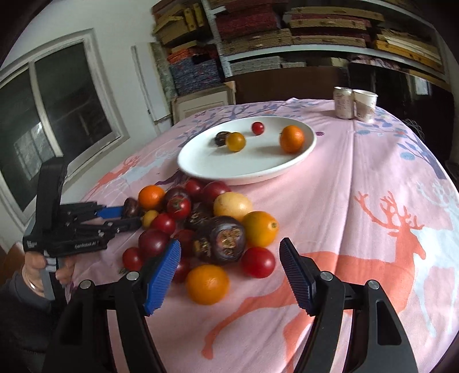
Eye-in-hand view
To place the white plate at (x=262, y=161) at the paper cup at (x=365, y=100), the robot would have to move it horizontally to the right in the image.
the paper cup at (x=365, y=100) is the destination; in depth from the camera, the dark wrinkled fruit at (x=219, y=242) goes farther
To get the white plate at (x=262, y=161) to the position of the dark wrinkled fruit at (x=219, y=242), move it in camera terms 0.06 m left, 0.10 m down and 0.15 m back.
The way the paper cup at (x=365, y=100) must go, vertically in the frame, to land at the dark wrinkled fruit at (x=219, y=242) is down.
